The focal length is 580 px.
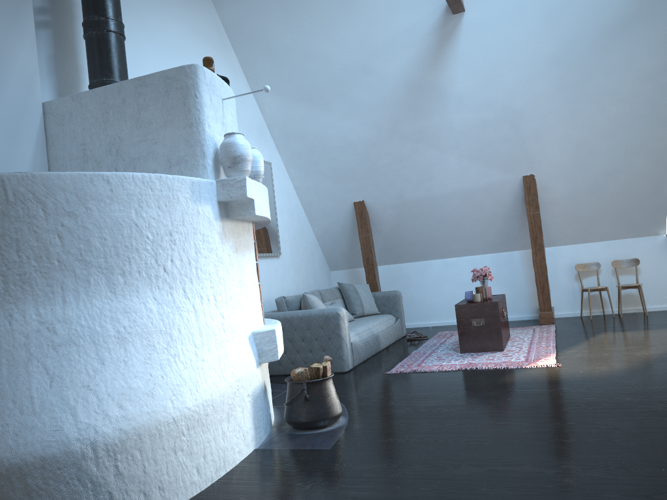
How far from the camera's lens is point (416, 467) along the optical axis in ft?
9.09

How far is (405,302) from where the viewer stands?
8.49m

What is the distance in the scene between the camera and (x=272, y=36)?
21.6 feet

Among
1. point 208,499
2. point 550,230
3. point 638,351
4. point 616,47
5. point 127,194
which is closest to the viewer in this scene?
point 208,499

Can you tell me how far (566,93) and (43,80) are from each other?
516cm

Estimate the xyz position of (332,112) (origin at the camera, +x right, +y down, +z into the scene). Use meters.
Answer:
(-0.01, -1.68, 7.09)

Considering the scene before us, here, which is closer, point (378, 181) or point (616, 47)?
point (616, 47)

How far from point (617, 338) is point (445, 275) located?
9.53ft

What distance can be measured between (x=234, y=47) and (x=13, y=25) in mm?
3339

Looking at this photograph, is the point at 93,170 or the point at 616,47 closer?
the point at 93,170

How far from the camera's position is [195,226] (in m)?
3.22

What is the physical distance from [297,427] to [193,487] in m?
1.02

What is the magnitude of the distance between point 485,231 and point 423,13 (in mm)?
3041

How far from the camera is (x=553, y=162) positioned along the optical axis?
6934 mm

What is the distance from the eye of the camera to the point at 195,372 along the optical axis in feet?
9.54

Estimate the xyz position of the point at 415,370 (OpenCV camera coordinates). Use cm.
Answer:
(73, 106, 512)

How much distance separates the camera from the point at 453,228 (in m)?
7.88

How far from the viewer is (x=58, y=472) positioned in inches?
88.5

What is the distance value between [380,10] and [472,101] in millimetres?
1463

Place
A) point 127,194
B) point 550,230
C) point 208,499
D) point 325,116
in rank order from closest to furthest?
point 208,499 → point 127,194 → point 325,116 → point 550,230

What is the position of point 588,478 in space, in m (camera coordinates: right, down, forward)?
(1.07, 0.96, 2.42)

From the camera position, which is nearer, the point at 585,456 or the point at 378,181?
the point at 585,456

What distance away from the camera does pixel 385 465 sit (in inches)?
112
